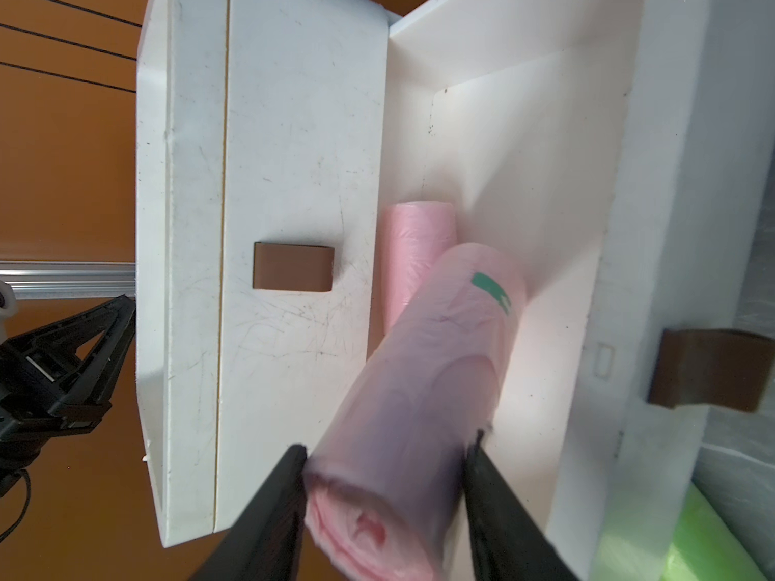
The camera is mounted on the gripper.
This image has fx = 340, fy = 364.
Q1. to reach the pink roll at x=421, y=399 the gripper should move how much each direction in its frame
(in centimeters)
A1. 1.0 centimetres right; 1.5 centimetres up; 0.8 centimetres forward

